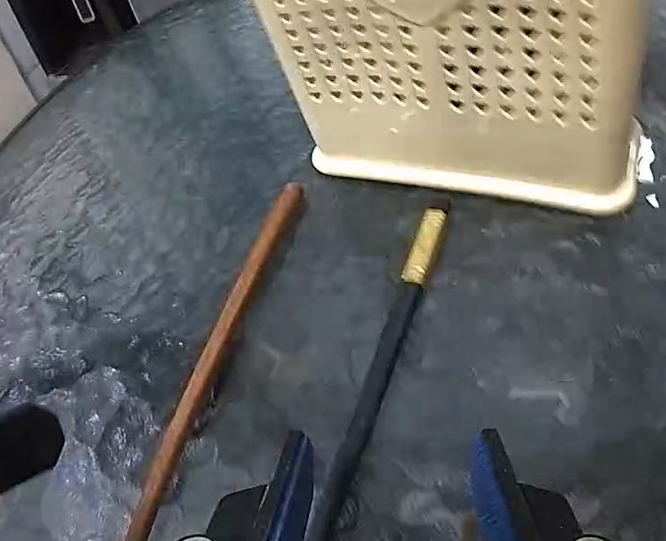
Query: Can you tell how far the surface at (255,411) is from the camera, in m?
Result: The surface at (255,411) sits about 0.173 m away.
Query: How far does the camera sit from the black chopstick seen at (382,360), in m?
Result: About 0.169 m from the camera.
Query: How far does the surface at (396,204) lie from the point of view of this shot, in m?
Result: It's 0.218 m away.
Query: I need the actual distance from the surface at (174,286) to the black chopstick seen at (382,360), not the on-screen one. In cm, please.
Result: Around 9.9 cm, point to point.
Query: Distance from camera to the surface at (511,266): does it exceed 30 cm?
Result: no
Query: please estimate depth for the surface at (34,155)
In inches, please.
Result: Around 14.6 in.
